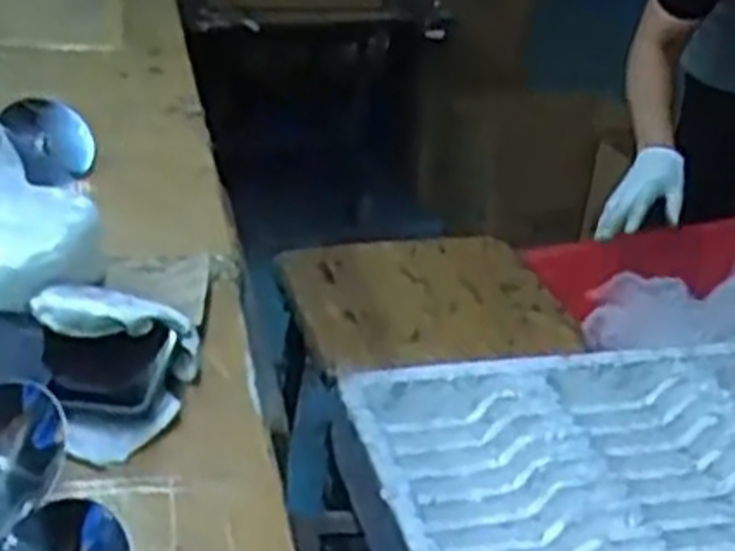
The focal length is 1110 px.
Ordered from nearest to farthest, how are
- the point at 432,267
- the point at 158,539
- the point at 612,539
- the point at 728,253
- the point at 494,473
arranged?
the point at 158,539
the point at 612,539
the point at 494,473
the point at 432,267
the point at 728,253

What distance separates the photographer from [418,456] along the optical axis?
3.167 ft

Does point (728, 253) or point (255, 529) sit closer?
point (255, 529)

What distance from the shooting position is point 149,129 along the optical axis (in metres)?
1.012

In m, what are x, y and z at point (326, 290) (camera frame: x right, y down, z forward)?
(-0.044, 0.016, 1.193)

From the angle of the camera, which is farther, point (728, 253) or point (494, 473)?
point (728, 253)

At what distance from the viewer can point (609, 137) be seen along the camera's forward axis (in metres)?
2.311

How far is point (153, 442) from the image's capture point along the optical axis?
61.4cm

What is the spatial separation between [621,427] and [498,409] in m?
0.114

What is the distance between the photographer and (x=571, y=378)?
1055mm

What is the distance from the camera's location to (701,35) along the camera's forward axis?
156.7 cm

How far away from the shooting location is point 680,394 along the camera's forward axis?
1.056 metres

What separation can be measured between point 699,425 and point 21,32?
3.047 feet

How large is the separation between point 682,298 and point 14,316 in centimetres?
112.4

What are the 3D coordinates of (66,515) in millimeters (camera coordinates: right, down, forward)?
(-137, 110, 500)

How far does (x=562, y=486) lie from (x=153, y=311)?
410 mm

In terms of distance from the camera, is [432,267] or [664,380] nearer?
[664,380]

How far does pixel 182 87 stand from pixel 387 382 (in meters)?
0.408

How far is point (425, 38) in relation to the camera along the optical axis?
2345 mm

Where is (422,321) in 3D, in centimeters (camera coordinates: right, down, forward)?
(5.8, 4.9, 118.0)

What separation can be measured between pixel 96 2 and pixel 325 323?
61.1 cm

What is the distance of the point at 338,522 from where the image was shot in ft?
3.207

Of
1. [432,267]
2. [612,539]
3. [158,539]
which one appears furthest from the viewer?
[432,267]
